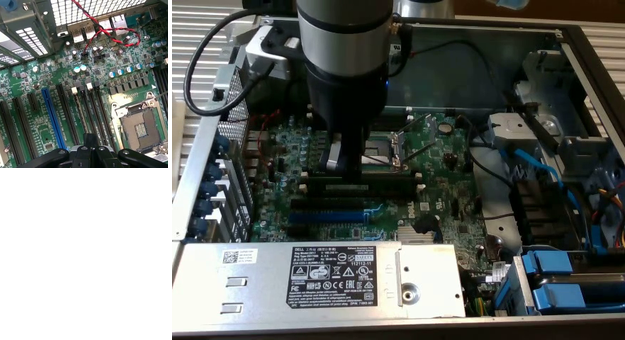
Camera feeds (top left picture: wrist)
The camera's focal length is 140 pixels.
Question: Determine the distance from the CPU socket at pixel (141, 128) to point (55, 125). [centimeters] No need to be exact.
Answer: 13 cm

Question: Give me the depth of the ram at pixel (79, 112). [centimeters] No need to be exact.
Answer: 20 cm

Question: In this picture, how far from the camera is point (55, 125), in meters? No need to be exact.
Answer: 0.19 m

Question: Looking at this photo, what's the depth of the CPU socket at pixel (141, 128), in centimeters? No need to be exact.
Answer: 21 cm

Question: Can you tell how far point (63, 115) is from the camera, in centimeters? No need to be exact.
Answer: 20 cm

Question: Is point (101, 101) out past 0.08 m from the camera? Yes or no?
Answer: yes

